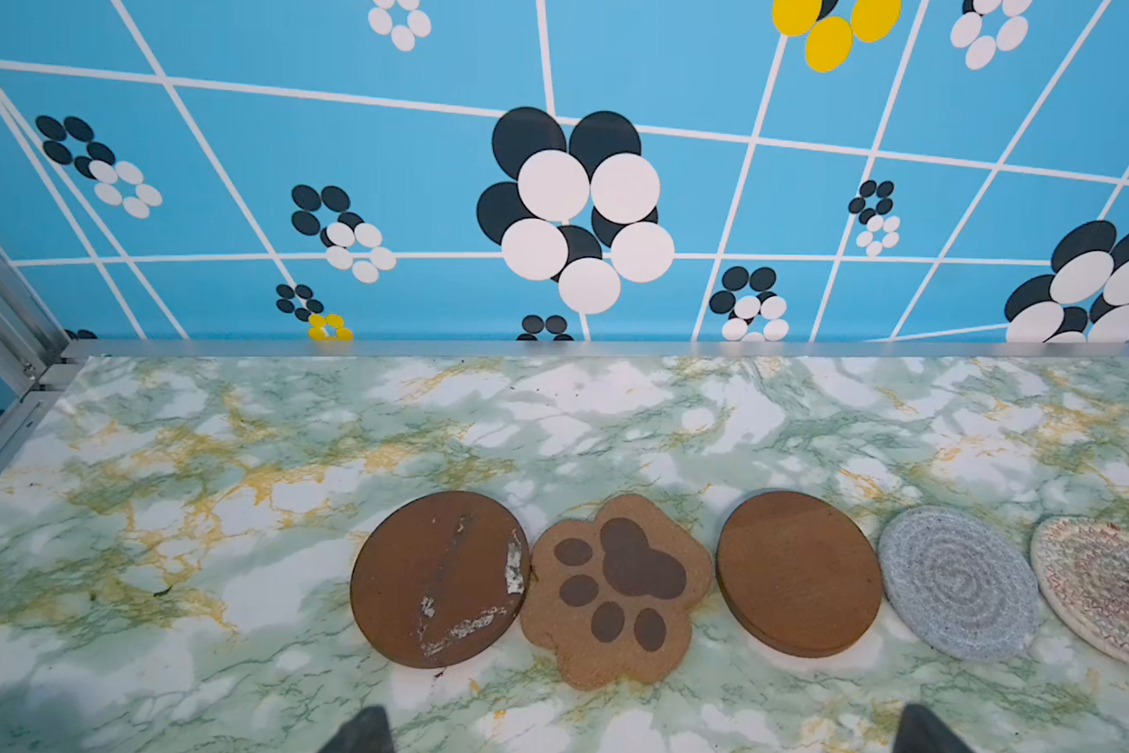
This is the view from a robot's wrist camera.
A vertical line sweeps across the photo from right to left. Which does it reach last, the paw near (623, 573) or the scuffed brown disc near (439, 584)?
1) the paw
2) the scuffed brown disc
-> 2
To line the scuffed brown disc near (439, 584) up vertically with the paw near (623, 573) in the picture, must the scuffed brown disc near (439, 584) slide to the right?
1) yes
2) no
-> 1
